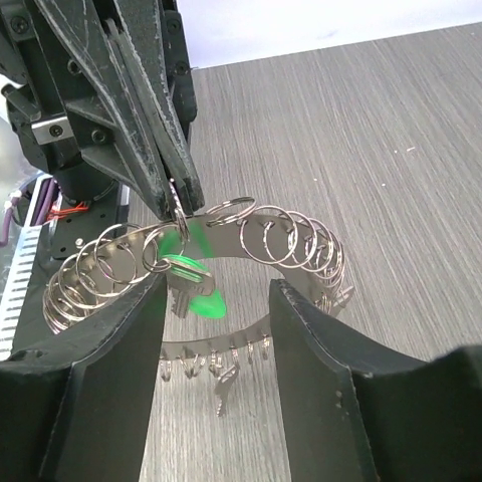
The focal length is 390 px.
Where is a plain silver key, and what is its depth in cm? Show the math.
Pixel: (226, 379)
Edges: (216, 412), (231, 365)
Size in pixels = sqrt((231 - 216)^2 + (412 - 365)^2) = 49 px
True size: about 3.8 cm
Depth = focal length * true size / size in pixels = 390 * 3.8 / 49 = 30.2 cm
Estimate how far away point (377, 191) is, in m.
0.420
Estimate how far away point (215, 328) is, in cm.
35.4
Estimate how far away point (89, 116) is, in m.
0.167
